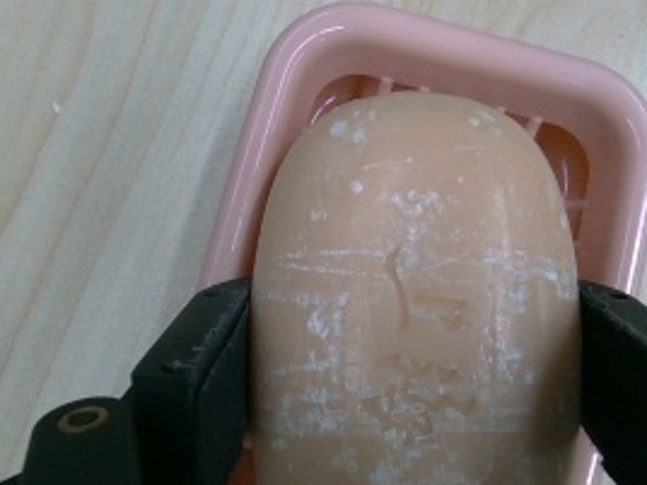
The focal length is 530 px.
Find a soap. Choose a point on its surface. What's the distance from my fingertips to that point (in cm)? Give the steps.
Where the fingertips would meet: pixel (406, 317), depth ~ 11.4 cm
Soap: pixel (414, 319), depth ~ 7.5 cm
Ahead = object depth - fingertip depth = 7.5 - 11.4 = -3.9 cm
Right of the fingertips ~ -0.2 cm
Down from the fingertips ~ -0.2 cm
Total distance = sqrt(ahead**2 + right**2 + down**2) = sqrt((-3.9)**2 + (-0.2)**2 + (-0.2)**2) = 3.9 cm
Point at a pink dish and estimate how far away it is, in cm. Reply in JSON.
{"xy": [621, 126], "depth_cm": 10.8}
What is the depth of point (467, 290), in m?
0.076
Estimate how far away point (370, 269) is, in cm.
7.7
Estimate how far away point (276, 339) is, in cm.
7.9
